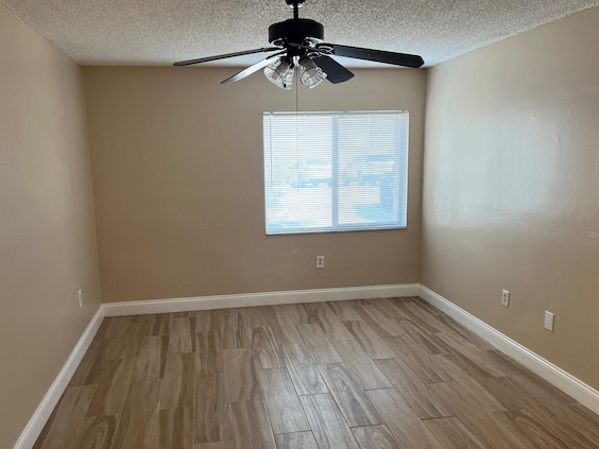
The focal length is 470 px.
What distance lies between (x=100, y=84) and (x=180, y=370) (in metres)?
2.52

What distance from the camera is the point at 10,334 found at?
2.16 metres

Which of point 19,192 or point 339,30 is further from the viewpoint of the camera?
point 339,30

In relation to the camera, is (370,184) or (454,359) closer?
(454,359)

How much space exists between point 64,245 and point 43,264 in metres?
0.49

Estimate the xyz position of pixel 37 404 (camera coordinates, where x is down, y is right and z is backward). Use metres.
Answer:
(0.98, -1.42, -2.49)

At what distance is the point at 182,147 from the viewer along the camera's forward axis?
4.21 m

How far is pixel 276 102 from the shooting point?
431 cm

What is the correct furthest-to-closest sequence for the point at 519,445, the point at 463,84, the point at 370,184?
1. the point at 370,184
2. the point at 463,84
3. the point at 519,445

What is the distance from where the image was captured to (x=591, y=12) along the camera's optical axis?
263cm

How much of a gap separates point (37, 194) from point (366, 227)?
9.76ft

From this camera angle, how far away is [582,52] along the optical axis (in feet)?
8.83

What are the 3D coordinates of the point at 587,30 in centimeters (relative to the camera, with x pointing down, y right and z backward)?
(-107, 159, -266)

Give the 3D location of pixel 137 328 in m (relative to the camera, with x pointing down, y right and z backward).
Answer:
(0.90, -1.39, -4.00)

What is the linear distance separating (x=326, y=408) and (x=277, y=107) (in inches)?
106

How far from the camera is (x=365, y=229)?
184 inches

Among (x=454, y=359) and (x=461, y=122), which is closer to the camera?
(x=454, y=359)

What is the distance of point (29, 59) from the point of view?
266 cm

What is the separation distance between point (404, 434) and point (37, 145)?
8.55 feet

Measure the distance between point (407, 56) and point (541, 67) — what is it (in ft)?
4.73

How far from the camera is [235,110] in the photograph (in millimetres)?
4249

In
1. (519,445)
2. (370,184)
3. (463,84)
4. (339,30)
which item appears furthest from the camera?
(370,184)

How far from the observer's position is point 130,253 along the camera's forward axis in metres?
4.27
